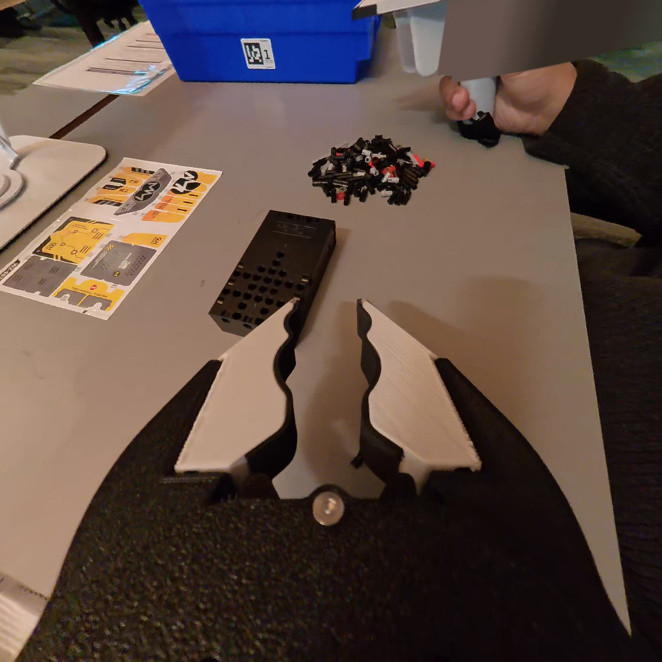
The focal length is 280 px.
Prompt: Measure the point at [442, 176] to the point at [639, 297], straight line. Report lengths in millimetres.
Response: 186

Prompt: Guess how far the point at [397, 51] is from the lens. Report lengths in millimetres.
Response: 430

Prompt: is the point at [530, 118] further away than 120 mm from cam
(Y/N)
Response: Y

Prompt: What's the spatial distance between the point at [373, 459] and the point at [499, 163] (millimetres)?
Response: 331

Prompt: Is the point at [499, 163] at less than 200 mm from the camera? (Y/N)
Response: N

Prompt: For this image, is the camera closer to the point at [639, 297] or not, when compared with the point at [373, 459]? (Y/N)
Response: N

